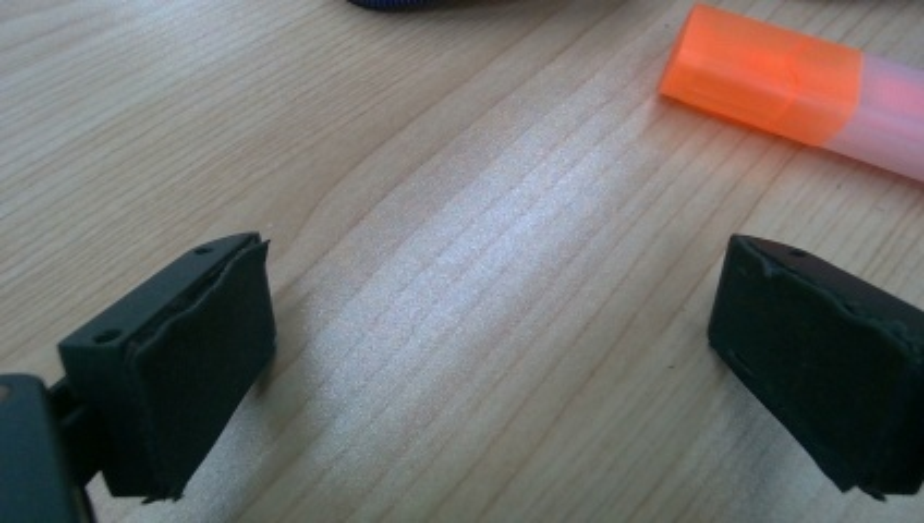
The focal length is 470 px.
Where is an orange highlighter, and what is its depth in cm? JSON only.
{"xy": [785, 81], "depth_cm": 10.7}
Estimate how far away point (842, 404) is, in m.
0.063
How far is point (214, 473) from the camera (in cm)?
8.8
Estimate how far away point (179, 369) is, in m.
0.063
